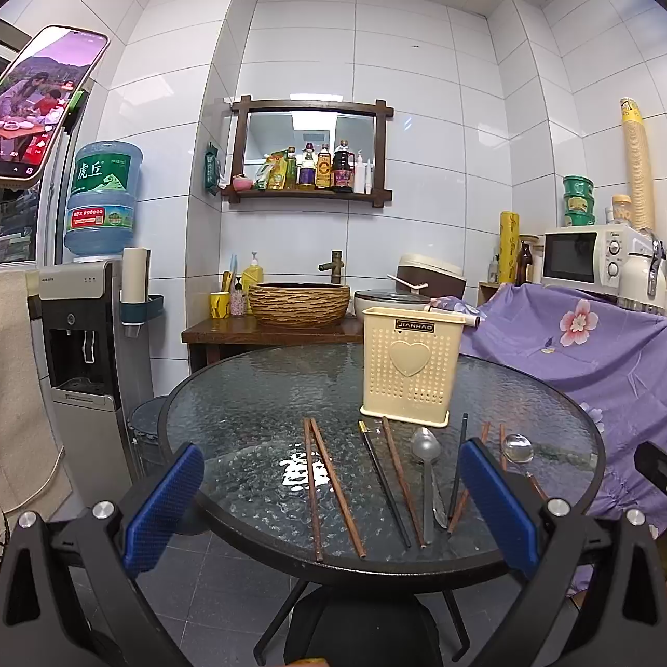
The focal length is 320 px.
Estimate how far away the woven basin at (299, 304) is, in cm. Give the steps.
Real span ≈ 35.7 cm
Edges: (249, 305), (348, 305)
Span in the image = 348 − 249 = 99 px
Depth = focal length × real span / span in the image = 320 × 35.7 / 99 = 115.4 cm
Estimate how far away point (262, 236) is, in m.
1.40
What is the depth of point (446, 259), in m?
1.48
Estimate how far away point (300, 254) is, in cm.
143.6
